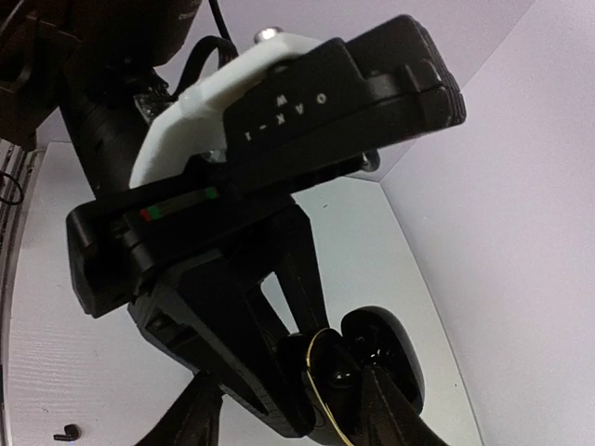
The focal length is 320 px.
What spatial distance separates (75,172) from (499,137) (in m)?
0.73

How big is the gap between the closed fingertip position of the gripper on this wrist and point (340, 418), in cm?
2.3

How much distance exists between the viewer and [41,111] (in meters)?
0.13

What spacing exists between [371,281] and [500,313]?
257mm

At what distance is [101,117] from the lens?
123 mm

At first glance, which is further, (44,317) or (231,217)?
(44,317)

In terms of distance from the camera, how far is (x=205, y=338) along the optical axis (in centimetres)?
9.4

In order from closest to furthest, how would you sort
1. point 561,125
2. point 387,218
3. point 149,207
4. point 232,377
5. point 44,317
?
1. point 149,207
2. point 232,377
3. point 44,317
4. point 561,125
5. point 387,218

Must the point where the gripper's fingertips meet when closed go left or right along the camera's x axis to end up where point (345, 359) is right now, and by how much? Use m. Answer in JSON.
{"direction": "right", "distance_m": 0.020}

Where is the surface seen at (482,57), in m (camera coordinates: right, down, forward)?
(0.375, -0.326, 0.489)

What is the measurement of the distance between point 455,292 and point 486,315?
0.281ft

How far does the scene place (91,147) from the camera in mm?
122

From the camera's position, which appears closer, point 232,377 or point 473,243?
point 232,377

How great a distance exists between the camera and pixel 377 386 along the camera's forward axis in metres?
0.08

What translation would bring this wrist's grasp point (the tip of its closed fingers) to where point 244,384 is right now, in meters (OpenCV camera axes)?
(-0.018, 0.013, 0.025)

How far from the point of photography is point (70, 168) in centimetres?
40.6

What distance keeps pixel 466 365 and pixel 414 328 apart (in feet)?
0.51

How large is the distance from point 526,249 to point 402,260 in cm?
25.7

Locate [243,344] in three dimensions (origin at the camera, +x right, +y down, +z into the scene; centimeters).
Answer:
(-1.5, 3.8, 9.4)

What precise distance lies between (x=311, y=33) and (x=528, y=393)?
693mm

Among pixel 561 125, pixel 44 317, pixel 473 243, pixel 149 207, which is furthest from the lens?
pixel 473 243

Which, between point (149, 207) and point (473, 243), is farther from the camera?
point (473, 243)

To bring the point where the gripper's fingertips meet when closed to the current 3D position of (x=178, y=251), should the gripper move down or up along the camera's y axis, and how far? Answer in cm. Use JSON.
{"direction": "up", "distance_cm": 4.4}

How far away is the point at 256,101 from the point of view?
64mm

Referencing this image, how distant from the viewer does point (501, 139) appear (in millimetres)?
492

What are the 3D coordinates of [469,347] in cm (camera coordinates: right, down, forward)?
(35.1, 24.3, 53.2)

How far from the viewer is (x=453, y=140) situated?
1.935 ft
